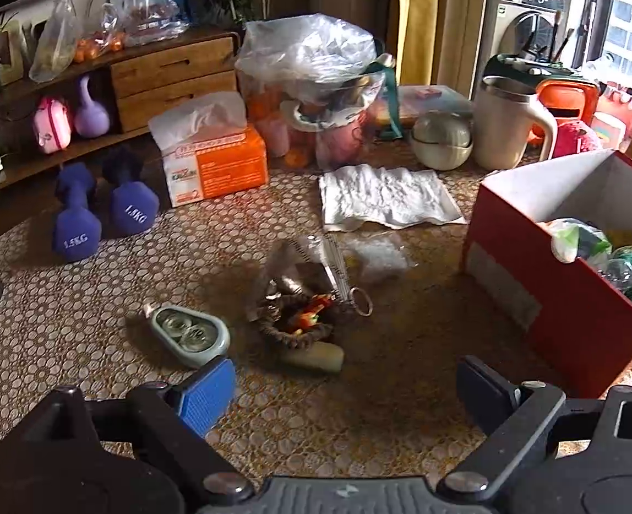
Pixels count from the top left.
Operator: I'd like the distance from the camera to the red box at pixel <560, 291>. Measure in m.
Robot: 0.296 meters
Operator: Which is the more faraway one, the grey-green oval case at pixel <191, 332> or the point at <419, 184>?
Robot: the point at <419, 184>
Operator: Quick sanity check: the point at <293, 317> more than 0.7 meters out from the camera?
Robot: no
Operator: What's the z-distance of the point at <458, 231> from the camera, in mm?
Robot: 474 millimeters
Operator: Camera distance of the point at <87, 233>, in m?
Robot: 0.426 meters
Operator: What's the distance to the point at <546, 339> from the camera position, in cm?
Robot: 32.3 centimeters
